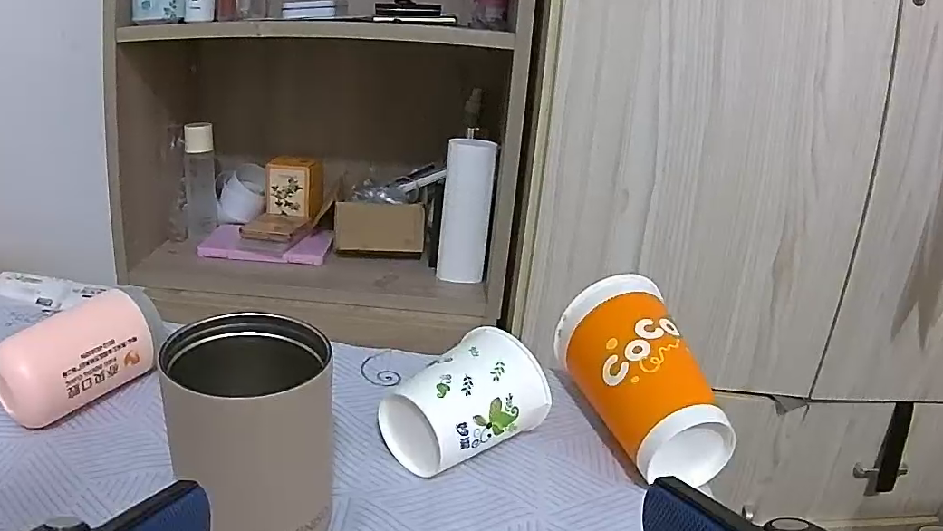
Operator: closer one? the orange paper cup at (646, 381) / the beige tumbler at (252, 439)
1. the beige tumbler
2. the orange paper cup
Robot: 1.
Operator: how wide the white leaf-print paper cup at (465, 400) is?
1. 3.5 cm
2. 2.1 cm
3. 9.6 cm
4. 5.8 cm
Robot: 4.
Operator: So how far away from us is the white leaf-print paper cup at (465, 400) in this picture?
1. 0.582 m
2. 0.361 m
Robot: 2.
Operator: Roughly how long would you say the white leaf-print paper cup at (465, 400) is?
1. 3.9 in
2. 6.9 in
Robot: 1.
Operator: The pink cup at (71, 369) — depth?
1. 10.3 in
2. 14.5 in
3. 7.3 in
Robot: 2.
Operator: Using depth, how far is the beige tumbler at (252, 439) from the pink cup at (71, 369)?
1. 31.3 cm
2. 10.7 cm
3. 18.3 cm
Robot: 3.
